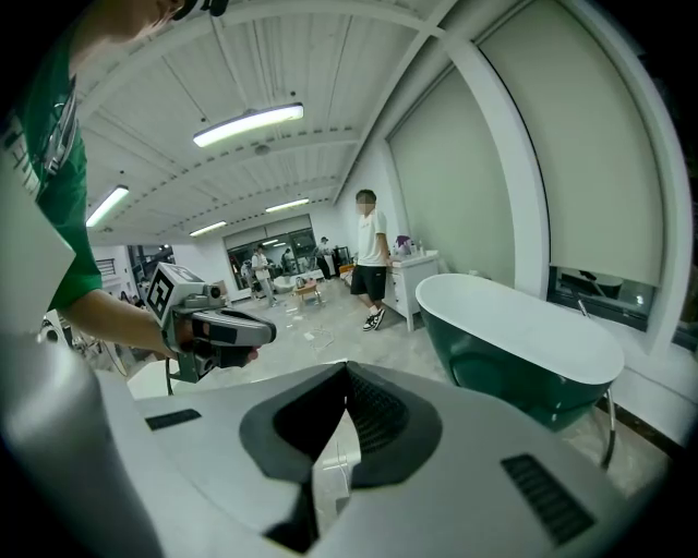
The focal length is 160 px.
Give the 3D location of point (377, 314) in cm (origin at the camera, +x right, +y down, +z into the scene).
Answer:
(34.7, 39.1, 187.8)

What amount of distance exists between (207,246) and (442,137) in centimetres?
617.2

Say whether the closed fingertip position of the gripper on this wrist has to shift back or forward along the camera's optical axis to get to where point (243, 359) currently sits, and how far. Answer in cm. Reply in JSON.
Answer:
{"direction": "forward", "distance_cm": 8.7}

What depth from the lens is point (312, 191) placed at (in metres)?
4.15

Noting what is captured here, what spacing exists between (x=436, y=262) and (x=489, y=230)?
24.08 inches

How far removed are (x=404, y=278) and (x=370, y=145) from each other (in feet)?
7.35

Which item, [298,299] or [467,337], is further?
[298,299]

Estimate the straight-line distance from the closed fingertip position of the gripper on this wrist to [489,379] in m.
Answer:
0.93

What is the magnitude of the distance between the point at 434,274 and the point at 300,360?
1.70 metres

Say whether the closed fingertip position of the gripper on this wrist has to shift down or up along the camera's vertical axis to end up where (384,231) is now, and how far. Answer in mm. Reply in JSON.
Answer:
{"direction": "up", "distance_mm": 566}

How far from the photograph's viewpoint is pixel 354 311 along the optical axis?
2.60 metres

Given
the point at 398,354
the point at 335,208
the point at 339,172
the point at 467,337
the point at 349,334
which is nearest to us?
the point at 467,337

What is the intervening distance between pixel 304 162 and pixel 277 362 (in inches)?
135.81

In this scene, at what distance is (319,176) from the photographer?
11.936 feet

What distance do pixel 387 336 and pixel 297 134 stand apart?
118.16 inches

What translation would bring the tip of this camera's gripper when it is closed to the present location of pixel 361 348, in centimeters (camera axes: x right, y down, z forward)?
(14.7, 64.2, 152.3)

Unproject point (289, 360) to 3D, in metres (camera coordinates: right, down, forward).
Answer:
(-0.637, 0.867, 1.649)

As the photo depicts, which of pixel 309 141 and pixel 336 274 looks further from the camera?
pixel 336 274

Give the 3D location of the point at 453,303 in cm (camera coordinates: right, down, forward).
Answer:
(79.7, 17.2, 112.6)

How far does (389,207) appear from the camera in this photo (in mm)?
2288

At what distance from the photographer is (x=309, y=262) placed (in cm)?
489.6

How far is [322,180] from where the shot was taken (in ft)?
12.71

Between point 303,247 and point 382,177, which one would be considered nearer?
point 382,177

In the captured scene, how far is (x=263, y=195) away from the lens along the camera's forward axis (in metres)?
3.72

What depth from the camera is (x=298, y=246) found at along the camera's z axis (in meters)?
4.79

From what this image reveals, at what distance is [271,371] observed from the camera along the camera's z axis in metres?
1.50

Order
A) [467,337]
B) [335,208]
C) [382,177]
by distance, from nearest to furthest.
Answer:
[467,337], [382,177], [335,208]
